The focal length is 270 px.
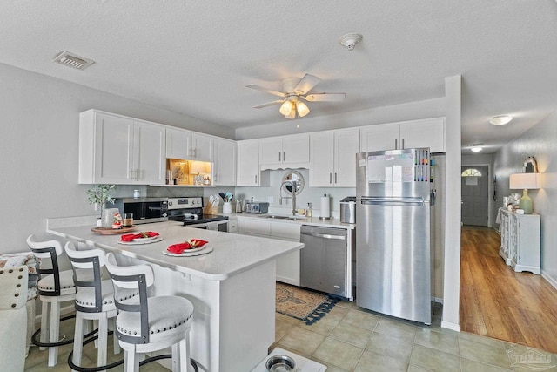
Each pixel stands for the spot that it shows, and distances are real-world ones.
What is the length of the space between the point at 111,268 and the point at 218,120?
11.8 ft

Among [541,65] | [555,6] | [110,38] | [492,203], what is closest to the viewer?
[555,6]

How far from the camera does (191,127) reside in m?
4.48

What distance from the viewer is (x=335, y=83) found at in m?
3.01

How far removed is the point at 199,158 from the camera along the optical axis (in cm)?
419

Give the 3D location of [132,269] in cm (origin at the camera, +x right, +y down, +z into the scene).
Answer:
(-78, 45, 148)

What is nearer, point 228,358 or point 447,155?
point 228,358

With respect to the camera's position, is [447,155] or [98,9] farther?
[447,155]

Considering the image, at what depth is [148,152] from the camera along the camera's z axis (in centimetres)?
350

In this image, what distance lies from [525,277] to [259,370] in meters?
4.63

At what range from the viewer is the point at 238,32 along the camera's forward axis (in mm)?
2062

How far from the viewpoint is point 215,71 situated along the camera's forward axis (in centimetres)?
275

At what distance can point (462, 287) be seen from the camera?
12.6 feet

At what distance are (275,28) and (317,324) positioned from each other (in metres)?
2.72

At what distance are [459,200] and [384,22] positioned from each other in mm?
1799

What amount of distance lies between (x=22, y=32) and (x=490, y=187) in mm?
11287

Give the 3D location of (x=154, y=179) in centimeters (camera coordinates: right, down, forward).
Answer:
(-162, -9, 358)

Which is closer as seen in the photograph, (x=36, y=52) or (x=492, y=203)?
(x=36, y=52)

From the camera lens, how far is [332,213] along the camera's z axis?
420cm

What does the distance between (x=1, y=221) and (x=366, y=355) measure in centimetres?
353

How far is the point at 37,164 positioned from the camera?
2807 millimetres

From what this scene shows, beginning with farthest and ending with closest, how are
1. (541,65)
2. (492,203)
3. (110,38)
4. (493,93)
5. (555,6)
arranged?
1. (492,203)
2. (493,93)
3. (541,65)
4. (110,38)
5. (555,6)

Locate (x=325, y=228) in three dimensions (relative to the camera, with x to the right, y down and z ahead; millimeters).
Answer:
(608, 546, 3516)
